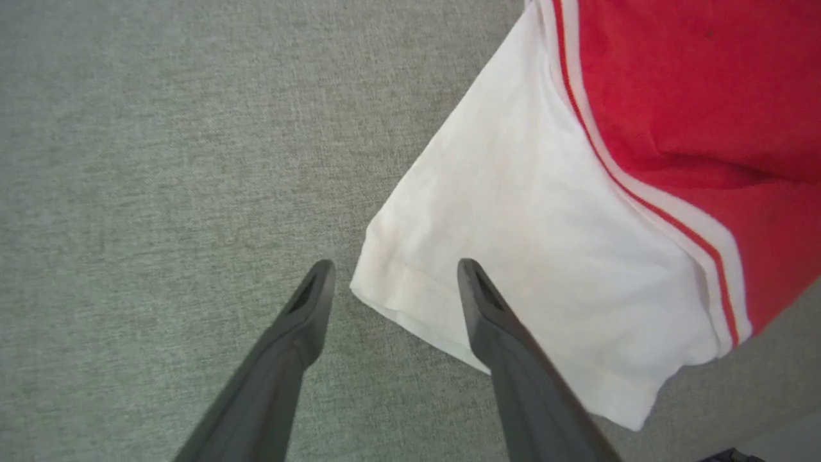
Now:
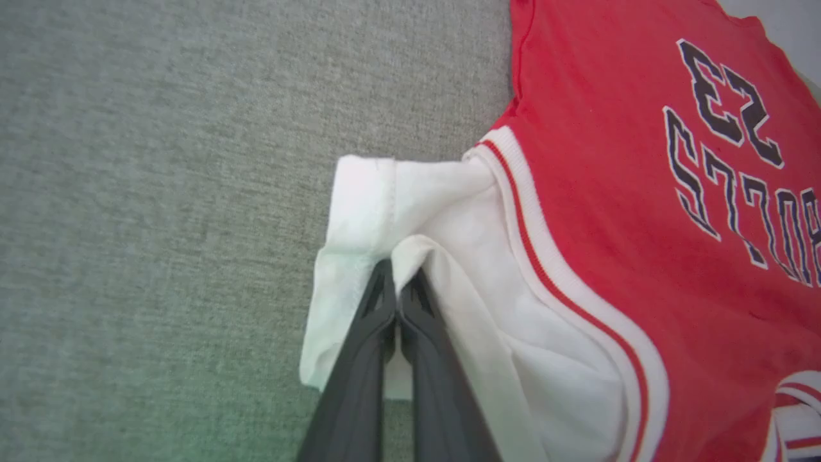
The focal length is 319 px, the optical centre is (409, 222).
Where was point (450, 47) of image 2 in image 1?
[268, 27]
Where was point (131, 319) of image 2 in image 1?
[72, 318]
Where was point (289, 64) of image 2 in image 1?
[135, 98]
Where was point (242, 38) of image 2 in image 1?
[97, 94]
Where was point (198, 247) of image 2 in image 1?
[101, 256]
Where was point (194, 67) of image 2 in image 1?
[69, 130]
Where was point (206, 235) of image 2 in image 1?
[104, 246]
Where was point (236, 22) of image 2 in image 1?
[91, 84]
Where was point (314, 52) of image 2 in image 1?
[152, 81]
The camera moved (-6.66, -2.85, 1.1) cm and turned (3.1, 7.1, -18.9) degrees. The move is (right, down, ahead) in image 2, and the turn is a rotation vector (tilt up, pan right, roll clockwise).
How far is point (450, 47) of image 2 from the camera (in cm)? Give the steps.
Match in image 1: (268, 27)
Lens distortion: small
With the camera's turn undone = (268, 27) rotated by (-3.1, -7.1, 18.9) degrees = (296, -1)
Disparity in x = 296 - 450 = -154 px
Pixels from centre = 296 - 409 = -113 px
Depth = (focal length * move right - pixels from centre * move ahead) / disparity = (319 * (-6.66) - (-113) * 1.1) / (-154) = (-2124.54 - (-124.3)) / (-154) = -2000.24 / (-154) = 13.0 cm
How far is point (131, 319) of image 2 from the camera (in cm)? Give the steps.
Match in image 1: (72, 318)
Lens distortion: too large to triangulate
Depth: about 8.0 cm
